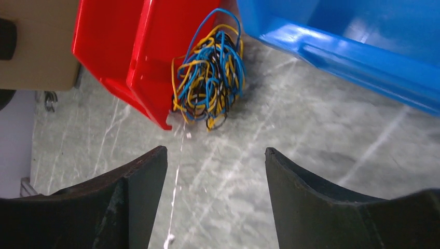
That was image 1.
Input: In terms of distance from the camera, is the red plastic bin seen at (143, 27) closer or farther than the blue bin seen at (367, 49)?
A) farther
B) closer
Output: A)
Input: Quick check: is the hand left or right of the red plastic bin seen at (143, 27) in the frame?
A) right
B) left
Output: A)
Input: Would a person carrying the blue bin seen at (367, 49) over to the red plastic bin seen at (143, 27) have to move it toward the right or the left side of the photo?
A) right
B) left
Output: B)
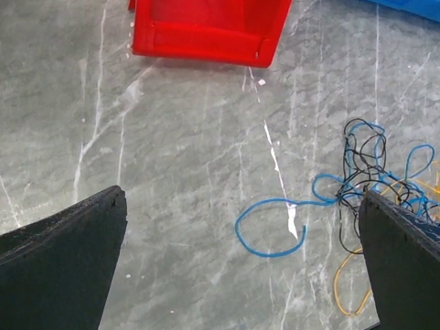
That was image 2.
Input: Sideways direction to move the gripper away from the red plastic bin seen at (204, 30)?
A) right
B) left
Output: A)
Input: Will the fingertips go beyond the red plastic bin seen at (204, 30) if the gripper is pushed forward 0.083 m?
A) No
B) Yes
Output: A)
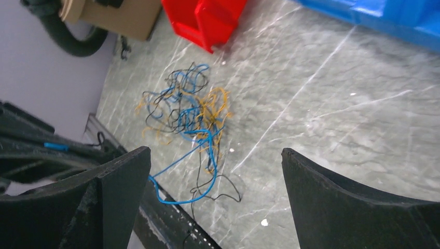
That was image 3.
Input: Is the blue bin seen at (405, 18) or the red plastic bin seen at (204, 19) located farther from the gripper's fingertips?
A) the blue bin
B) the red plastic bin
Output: B)
